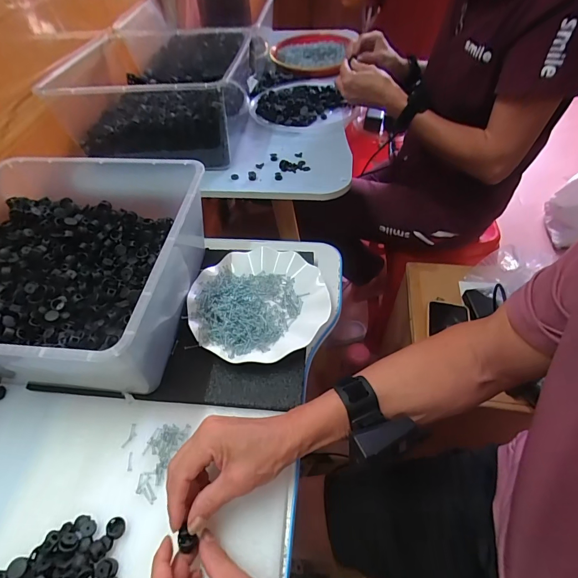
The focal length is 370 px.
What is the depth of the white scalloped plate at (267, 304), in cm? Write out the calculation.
Opposite edges: (186, 304), (331, 304)
Actual size ≈ 19.4 cm
Size in pixels = 331 - 186 = 145 px
Distance = focal length · actual size / size in pixels = 370 · 19.4 / 145 = 49.5 cm
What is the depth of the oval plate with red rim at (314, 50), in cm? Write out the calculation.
Opposite edges: (269, 52), (345, 52)
Actual size ≈ 19.7 cm
Size in pixels = 345 - 269 = 76 px
Distance = focal length · actual size / size in pixels = 370 · 19.7 / 76 = 95.9 cm
